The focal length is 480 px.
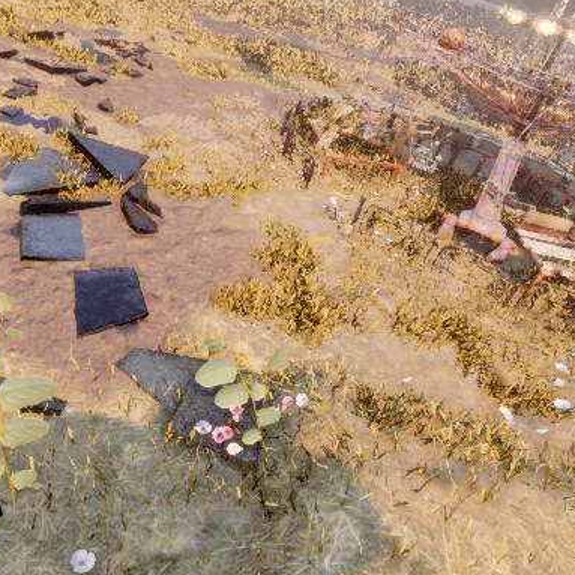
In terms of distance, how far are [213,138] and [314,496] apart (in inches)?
457

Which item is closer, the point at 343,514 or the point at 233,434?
the point at 343,514

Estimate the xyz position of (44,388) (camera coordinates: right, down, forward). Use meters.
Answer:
(-1.99, 0.82, 3.70)

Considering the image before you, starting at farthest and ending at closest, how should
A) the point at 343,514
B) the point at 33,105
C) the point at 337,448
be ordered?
the point at 33,105
the point at 337,448
the point at 343,514

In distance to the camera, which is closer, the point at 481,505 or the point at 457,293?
the point at 481,505

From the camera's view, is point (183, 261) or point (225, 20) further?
point (225, 20)

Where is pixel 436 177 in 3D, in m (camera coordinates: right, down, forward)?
(4.99, -3.61, 17.47)

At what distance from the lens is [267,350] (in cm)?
795

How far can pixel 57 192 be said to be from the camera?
9.96m

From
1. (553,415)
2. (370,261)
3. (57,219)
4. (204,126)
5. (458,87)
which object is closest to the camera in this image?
(553,415)

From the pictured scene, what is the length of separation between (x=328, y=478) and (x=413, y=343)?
4201 millimetres

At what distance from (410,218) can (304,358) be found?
22.8ft

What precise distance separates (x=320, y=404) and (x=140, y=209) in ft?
20.2

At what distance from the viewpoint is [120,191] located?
10651 millimetres

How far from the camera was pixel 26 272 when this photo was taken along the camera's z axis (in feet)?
25.2

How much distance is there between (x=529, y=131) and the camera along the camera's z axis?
625 inches

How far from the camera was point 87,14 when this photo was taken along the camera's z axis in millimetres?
23777

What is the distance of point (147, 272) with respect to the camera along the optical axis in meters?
8.69

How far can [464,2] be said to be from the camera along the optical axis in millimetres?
87627

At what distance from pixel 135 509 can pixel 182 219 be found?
6795 mm

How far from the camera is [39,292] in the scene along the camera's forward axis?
291 inches

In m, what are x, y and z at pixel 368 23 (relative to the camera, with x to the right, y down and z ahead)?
(7.22, -24.06, 48.77)

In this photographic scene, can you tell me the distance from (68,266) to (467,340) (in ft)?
24.3
